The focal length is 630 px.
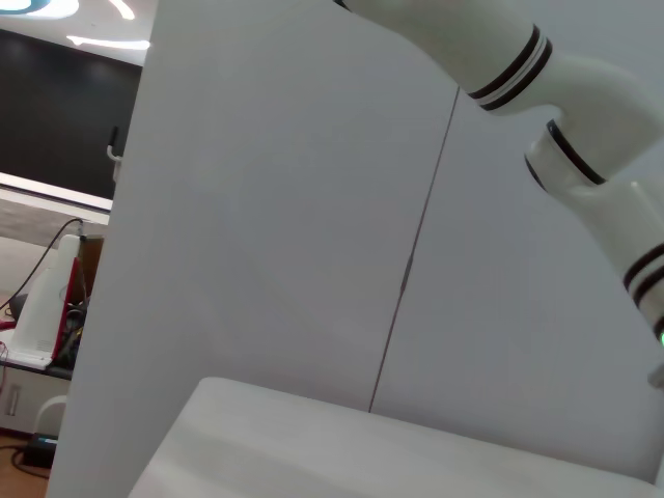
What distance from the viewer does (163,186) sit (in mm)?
723

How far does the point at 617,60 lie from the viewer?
28.99 inches

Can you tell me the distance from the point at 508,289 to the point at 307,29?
0.39 meters

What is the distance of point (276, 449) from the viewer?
1.890ft

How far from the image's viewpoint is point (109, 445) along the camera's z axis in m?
0.74

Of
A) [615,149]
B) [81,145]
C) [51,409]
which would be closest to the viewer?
[615,149]

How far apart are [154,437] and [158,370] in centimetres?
7.9

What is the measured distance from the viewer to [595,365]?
77.1 centimetres

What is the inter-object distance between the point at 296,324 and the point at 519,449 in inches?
12.39

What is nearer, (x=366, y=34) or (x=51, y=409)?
(x=366, y=34)

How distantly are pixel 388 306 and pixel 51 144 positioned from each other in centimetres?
269.6

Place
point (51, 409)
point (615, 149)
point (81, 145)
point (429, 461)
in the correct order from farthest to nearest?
point (81, 145) → point (51, 409) → point (429, 461) → point (615, 149)

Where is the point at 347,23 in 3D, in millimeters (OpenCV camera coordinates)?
(9, -259, 719)

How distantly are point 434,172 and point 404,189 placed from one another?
4.0 cm

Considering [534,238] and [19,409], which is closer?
[534,238]

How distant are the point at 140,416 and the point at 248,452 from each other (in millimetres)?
241

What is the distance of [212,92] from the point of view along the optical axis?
718mm

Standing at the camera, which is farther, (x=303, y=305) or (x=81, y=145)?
(x=81, y=145)

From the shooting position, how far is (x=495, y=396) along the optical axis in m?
0.77

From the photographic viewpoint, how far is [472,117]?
73.7 cm

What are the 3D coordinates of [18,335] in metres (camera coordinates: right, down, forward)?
(-0.552, 0.146, 1.091)

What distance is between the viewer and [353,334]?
29.51 inches

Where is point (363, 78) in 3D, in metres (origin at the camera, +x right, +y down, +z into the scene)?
(0.028, -0.199, 0.725)
